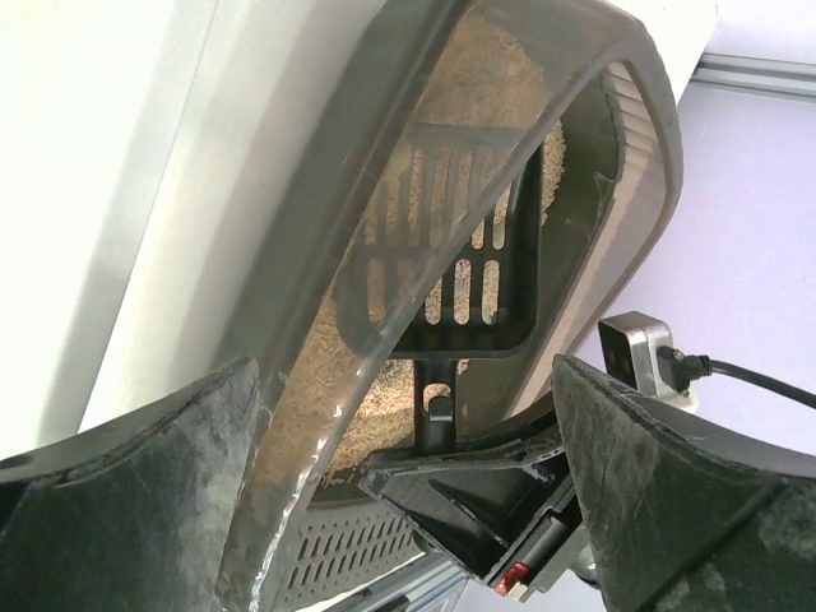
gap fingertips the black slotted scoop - 10.3 centimetres
